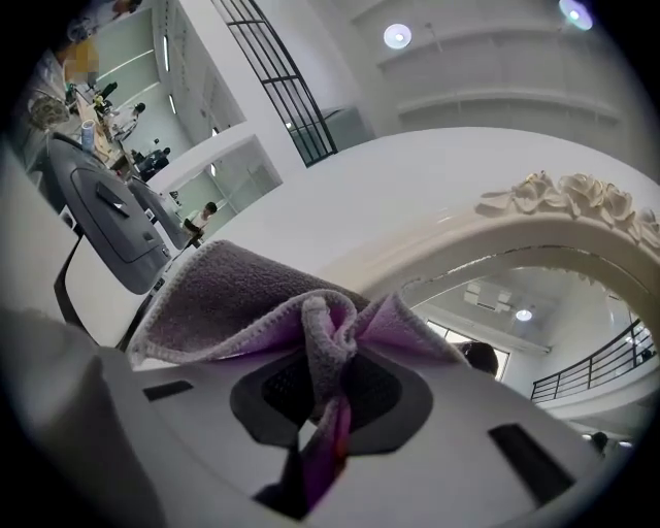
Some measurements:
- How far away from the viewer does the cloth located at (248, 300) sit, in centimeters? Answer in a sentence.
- From where the picture was taken, the cloth located at (248, 300) is about 8.9 cm away.
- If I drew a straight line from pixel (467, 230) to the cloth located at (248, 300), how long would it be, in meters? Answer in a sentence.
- In the real scene, pixel (467, 230) and the cloth located at (248, 300) are separated by 0.164 m, point to point.
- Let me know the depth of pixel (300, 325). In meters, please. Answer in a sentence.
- The camera sees pixel (300, 325) at a depth of 0.086 m.
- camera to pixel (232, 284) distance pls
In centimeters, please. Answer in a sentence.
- Seen from the camera, pixel (232, 284) lies at a depth of 8.5 cm.
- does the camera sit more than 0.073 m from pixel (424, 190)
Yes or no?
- yes
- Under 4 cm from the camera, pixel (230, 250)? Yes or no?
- no
